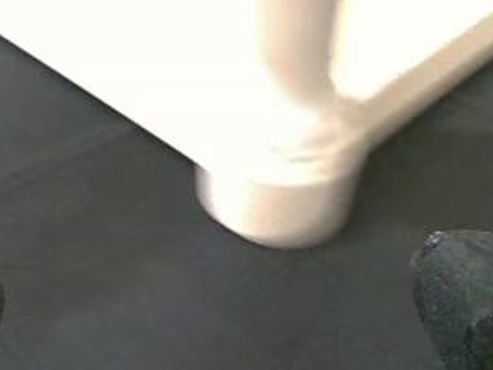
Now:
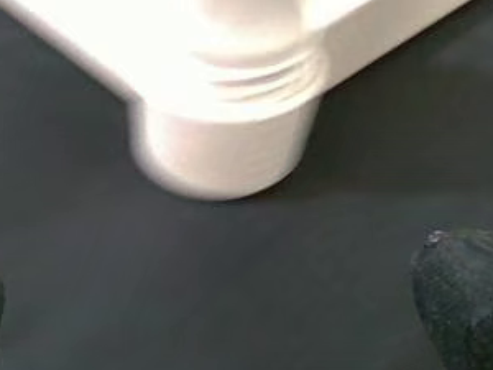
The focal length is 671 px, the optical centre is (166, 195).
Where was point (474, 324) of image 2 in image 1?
on the gripper
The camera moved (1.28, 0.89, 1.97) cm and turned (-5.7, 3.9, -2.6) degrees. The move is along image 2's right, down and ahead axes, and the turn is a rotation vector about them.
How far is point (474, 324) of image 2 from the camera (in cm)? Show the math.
Same point in image 1: it moves with the camera, so can't triangulate
Depth by eye ≈ 8.1 cm
